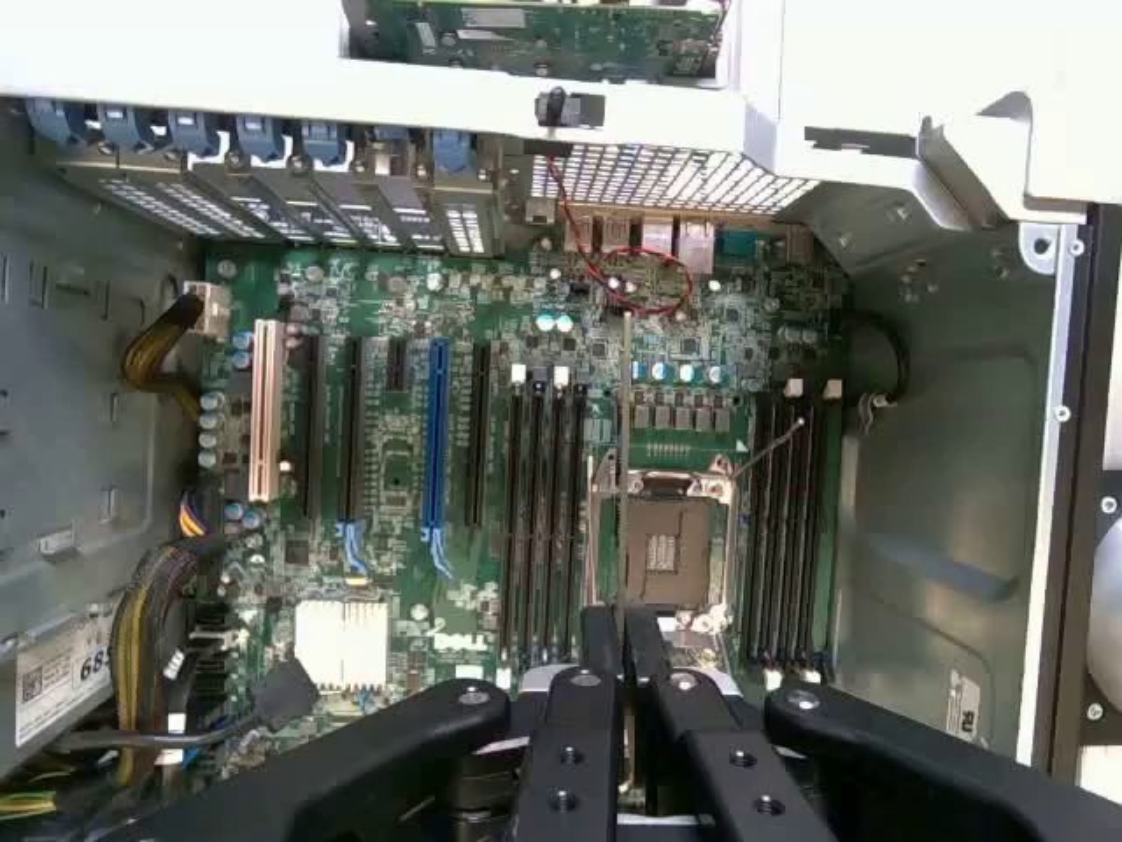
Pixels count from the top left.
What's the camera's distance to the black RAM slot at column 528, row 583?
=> 0.346 metres
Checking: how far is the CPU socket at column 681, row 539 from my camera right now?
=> 0.353 metres
